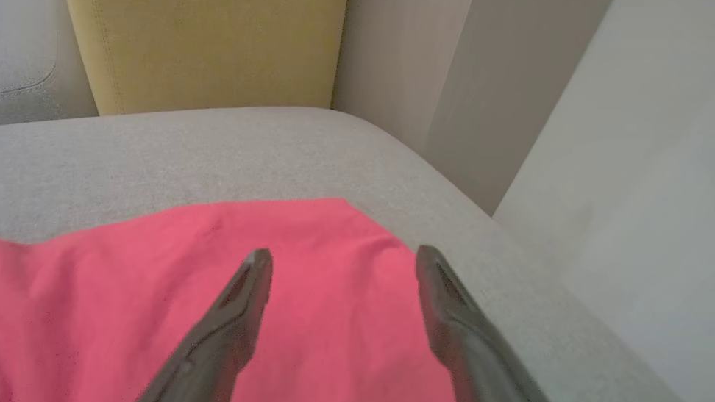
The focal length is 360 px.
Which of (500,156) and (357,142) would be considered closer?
(357,142)

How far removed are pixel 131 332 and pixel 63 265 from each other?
4.9cm

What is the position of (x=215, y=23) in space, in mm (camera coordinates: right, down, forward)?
(-153, -190, 395)

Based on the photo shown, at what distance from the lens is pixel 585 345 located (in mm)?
196

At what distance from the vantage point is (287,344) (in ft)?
0.501

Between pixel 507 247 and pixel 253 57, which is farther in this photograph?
pixel 253 57

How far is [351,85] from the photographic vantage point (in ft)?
1.732

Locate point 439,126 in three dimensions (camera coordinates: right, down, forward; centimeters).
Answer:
(9.7, -8.7, 44.2)

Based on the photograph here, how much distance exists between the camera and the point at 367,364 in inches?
5.90

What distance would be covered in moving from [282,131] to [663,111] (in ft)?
1.441

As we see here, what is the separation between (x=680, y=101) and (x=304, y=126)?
0.421 metres

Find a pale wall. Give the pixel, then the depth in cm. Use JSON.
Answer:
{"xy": [677, 157], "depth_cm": 42.7}

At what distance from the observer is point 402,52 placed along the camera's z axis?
1.467ft

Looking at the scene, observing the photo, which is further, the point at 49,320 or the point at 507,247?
the point at 507,247

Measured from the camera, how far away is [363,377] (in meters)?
0.145

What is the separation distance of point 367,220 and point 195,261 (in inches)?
3.99

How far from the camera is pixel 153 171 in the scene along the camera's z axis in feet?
0.772

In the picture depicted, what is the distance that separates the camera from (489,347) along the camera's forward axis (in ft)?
0.239
